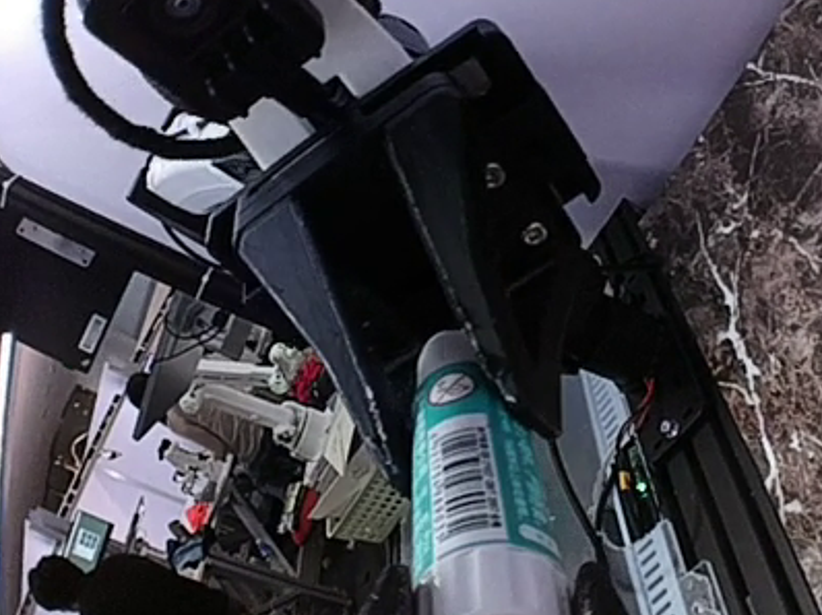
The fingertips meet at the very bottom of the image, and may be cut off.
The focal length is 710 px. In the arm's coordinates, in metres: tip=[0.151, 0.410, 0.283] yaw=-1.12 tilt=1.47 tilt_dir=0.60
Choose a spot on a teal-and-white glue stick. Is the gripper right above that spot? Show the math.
Teal-and-white glue stick: at (490, 578)
Where the gripper would land: (493, 593)
Offset right in the picture ≈ 0.006 m
Offset up in the picture ≈ -0.001 m
Picture right, in the arm's axes = (cos(yaw), sin(yaw)) = (cos(-1.12), sin(-1.12)) = (0.436, -0.900)
Picture up, in the arm's axes = (-sin(yaw), cos(yaw)) = (0.900, 0.436)
Move = offset right * picture right + offset up * picture up = 0.006 * (0.436, -0.900) + (-0.001) * (0.900, 0.436) = (0.002, -0.006) m
New position = tip + move = (0.151, 0.410) + (0.002, -0.006) = (0.153, 0.404) m
Distance to move = sqrt(0.002^2 + (-0.006)^2) = 0.006 m
Lined up (within 0.02 m)? 0.006 < 0.02, so yes
